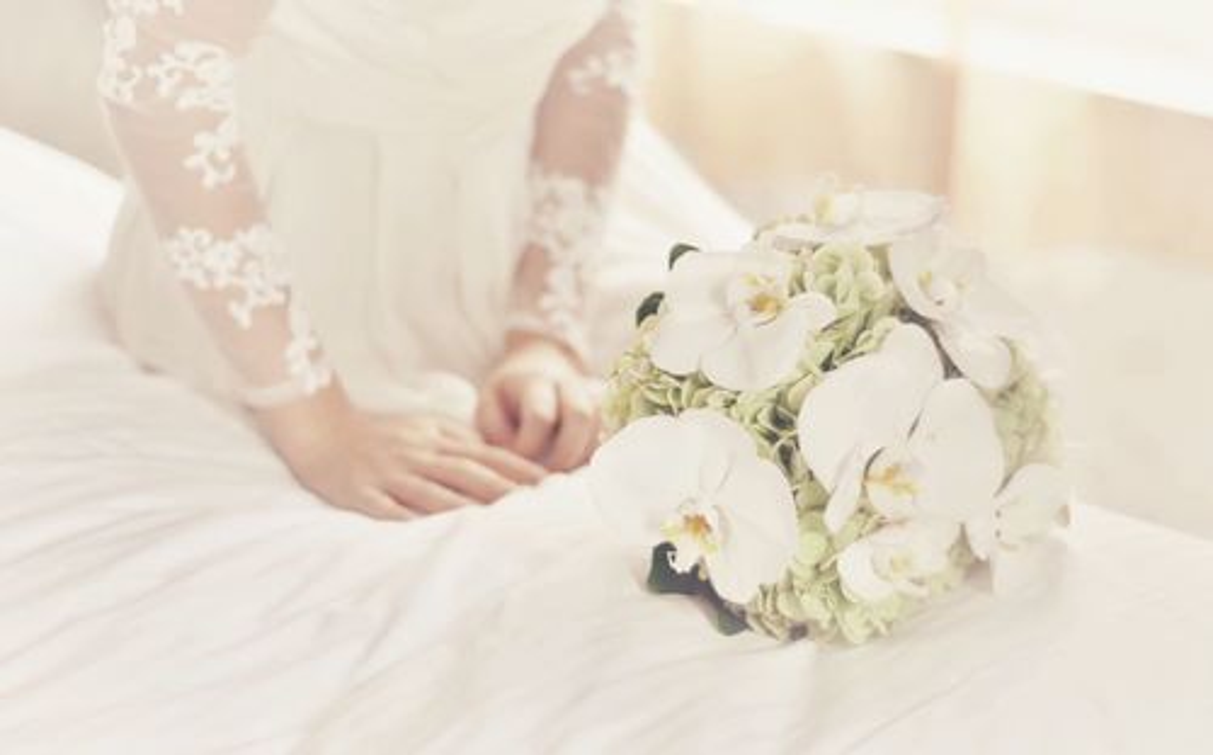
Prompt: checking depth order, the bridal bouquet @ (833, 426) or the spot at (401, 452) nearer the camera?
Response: The bridal bouquet @ (833, 426).

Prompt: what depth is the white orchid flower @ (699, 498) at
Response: 1.62 m.

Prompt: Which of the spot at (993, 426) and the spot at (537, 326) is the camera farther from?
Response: The spot at (537, 326).

